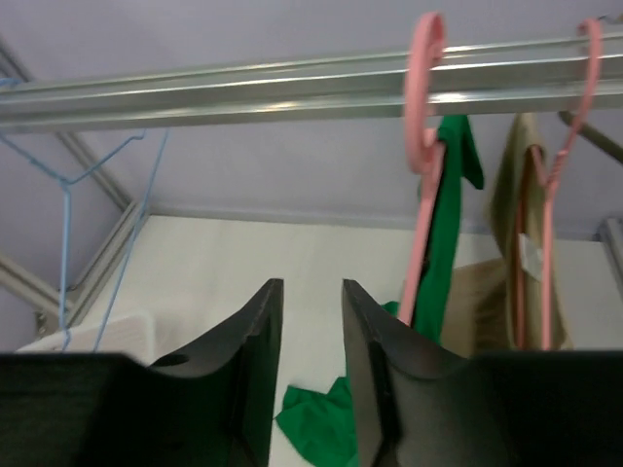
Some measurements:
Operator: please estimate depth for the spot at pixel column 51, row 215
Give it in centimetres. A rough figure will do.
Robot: 80 cm
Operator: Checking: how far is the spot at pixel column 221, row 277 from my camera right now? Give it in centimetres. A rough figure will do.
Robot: 78 cm
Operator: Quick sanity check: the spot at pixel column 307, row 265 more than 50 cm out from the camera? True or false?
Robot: true
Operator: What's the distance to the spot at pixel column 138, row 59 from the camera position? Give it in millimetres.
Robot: 632 mm
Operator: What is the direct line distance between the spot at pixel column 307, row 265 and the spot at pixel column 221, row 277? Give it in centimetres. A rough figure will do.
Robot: 18 cm
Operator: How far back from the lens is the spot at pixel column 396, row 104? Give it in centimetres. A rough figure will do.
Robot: 22 cm
